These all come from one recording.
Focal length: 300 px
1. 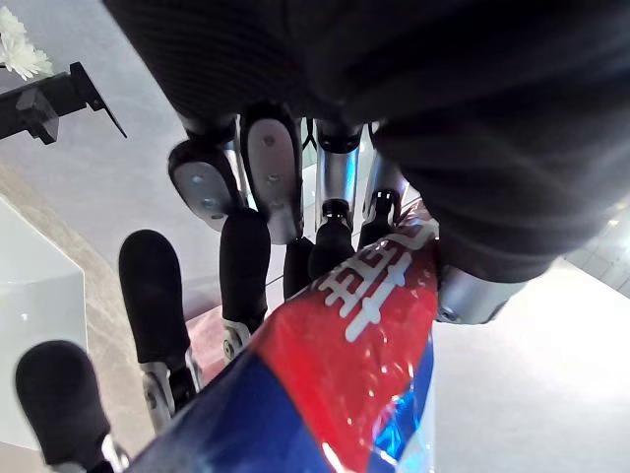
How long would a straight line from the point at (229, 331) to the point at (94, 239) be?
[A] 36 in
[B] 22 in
[B]
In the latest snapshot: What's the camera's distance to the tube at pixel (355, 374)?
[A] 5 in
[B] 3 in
[B]
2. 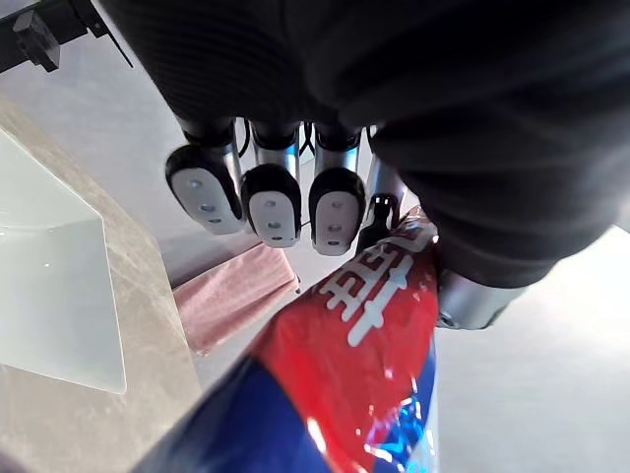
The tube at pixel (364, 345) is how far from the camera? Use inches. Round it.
3 in
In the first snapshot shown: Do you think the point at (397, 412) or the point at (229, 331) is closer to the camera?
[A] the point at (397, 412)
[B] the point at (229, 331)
[A]
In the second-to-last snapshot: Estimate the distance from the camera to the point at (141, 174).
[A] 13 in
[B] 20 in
[B]
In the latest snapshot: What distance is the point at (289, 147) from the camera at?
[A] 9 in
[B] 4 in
[B]
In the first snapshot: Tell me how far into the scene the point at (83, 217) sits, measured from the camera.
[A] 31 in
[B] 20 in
[B]
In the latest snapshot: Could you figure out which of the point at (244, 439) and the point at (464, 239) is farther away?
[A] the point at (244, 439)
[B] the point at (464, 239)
[B]
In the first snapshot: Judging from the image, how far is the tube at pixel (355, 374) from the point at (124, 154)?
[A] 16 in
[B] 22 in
[B]
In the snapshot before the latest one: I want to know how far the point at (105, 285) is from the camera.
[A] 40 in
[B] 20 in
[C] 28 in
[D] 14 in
[B]
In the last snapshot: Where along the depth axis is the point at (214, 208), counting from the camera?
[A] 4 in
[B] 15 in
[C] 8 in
[A]
